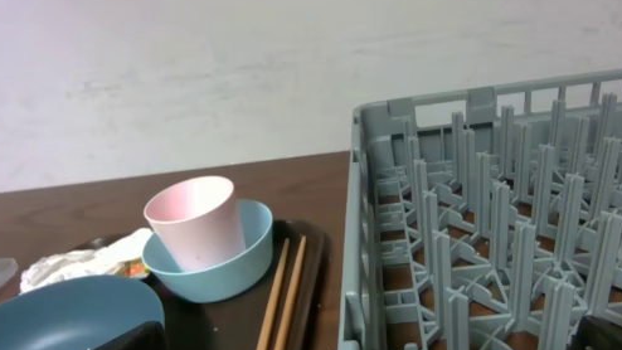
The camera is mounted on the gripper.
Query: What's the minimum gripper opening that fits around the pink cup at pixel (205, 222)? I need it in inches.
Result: 2.6 in
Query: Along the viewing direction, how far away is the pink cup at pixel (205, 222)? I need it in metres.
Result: 0.328 m
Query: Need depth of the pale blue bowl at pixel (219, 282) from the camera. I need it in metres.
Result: 0.345 m
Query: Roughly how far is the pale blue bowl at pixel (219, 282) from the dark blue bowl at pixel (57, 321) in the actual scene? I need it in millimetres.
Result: 138 mm
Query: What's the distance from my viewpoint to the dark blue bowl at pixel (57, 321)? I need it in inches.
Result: 13.3 in
